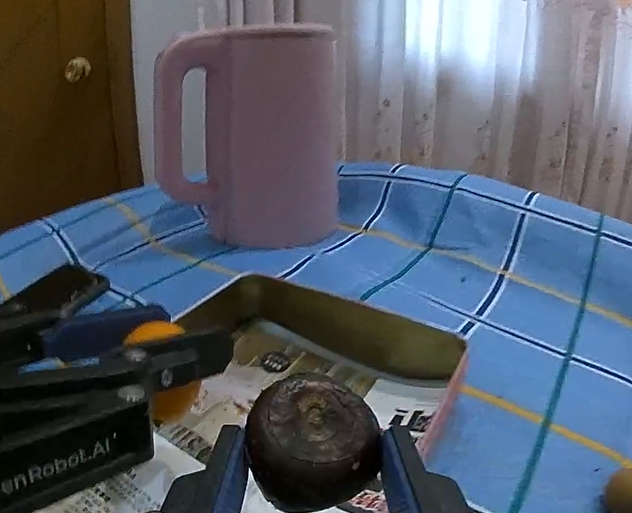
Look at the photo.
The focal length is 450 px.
When the surface at <59, 97> and the dark brown round fruit at <315, 451> are compared by distance to the camera, the closer is the dark brown round fruit at <315, 451>.
From the viewpoint of this photo, the surface at <273, 247> is 43.7 cm away.
The segment joining the surface at <273, 247> and the dark brown round fruit at <315, 451> has a length of 33.9 cm.
Looking through the camera, the surface at <207, 394> is about 24.6 cm away.
The surface at <149, 382> appears at a camera distance of 11.9 cm.
Of the pair the surface at <347, 390> and the surface at <281, 155>, the one farther out is the surface at <281, 155>.
Looking through the camera, the surface at <552, 487> is about 18.2 cm away.
